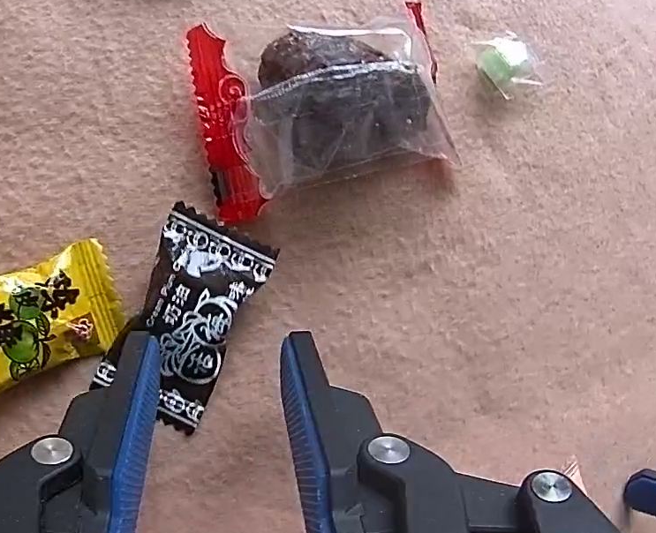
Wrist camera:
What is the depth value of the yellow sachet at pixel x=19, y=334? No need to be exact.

107 millimeters

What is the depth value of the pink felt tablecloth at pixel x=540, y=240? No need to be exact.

186 millimeters

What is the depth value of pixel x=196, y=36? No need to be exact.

133 millimeters

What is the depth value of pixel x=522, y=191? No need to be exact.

186 millimeters

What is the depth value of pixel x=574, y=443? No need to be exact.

179 millimeters

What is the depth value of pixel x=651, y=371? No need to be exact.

205 millimeters

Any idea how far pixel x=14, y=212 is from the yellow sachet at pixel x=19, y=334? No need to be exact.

32 millimeters

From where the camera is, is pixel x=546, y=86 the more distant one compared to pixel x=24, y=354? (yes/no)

yes

